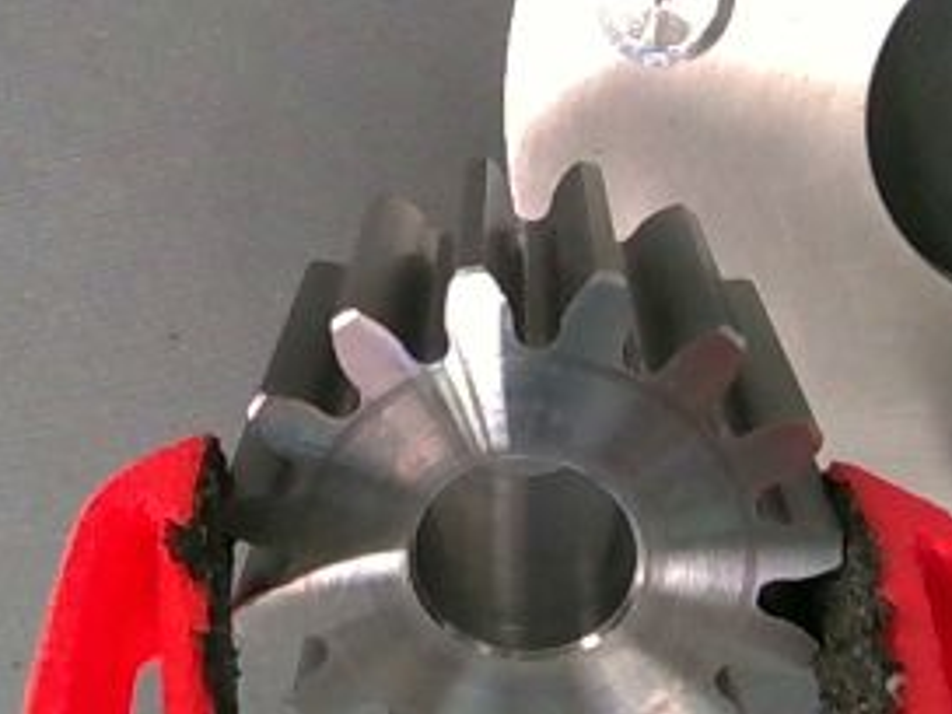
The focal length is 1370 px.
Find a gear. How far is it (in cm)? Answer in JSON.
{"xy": [526, 474], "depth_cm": 9.1}
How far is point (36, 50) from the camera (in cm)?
18.2
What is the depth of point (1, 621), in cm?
20.3
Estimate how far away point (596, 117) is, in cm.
16.8
